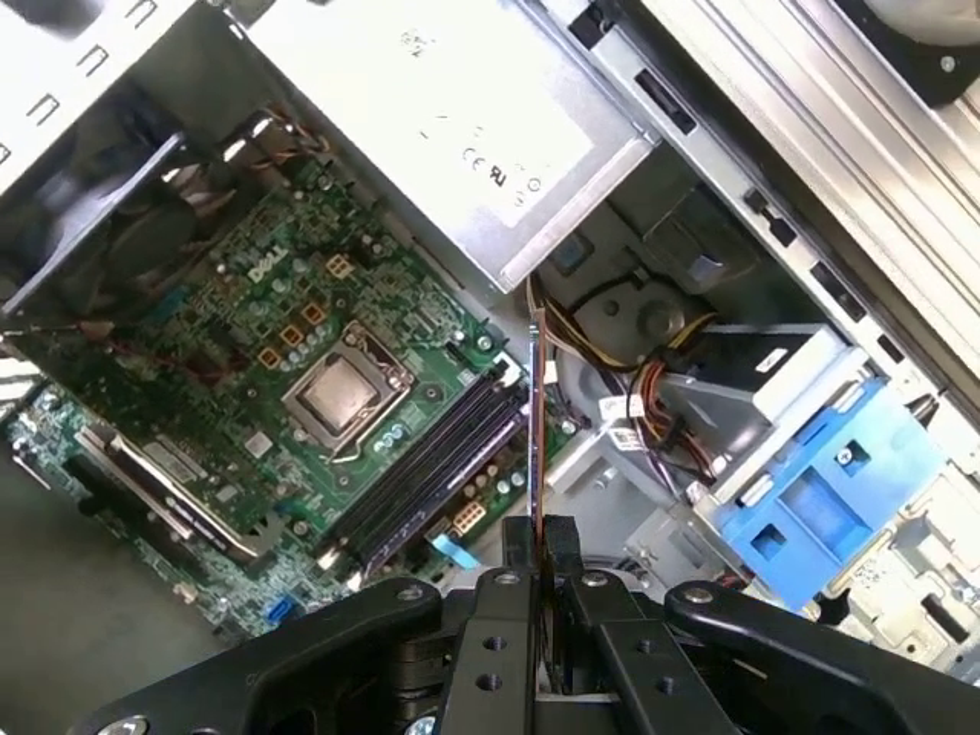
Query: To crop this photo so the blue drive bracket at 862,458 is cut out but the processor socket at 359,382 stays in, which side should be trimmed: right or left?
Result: right
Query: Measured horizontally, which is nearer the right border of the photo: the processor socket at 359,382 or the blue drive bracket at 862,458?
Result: the blue drive bracket
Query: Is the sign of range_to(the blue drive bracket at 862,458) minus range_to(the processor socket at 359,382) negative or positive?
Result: negative
